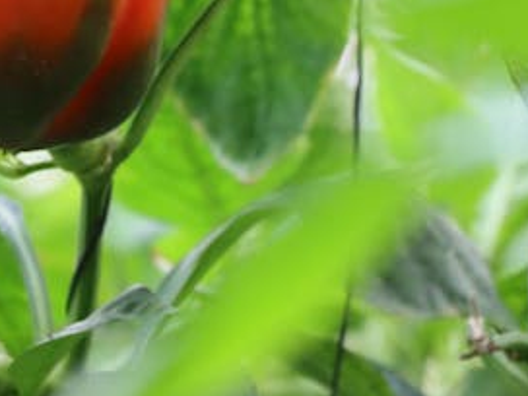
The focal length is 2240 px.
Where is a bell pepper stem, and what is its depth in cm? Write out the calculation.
Pixel: (88, 255)
Edges: (74, 367), (98, 173)
Span in pixels = √((98 − 74)² + (367 − 173)²) = 195 px
Real span ≈ 5.1 cm
Distance = focal length × real span ÷ span in pixels = 2240 × 5.1 ÷ 195 = 58.6 cm
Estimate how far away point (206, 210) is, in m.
0.786
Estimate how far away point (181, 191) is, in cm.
77.7
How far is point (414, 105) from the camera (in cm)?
85.6
